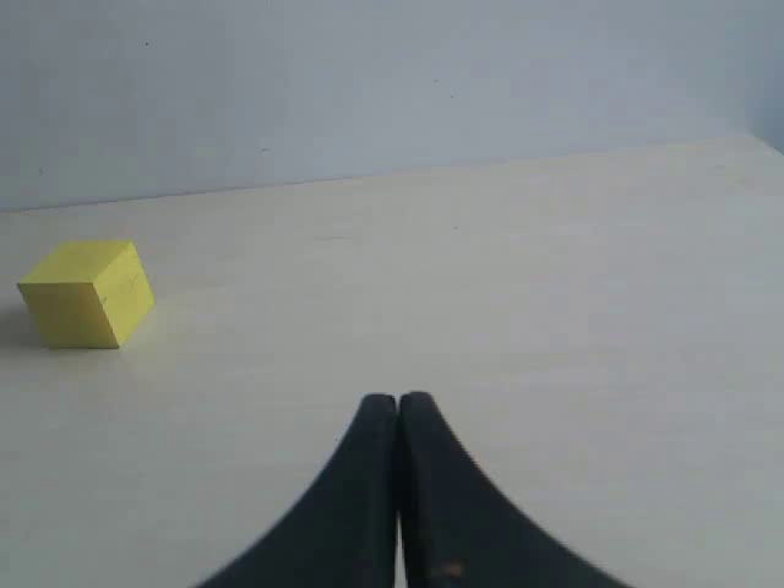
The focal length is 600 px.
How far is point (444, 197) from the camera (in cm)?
62.8
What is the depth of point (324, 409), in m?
0.383
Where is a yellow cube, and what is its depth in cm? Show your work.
Pixel: (90, 295)
Endpoints: (85, 241), (85, 348)
Apparent size = 348 - 241 = 107 px
True size ~ 8.1 cm
Distance from the camera = focal length * true size / apparent size = 600 * 8.1 / 107 = 45.4 cm
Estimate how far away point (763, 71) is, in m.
0.648
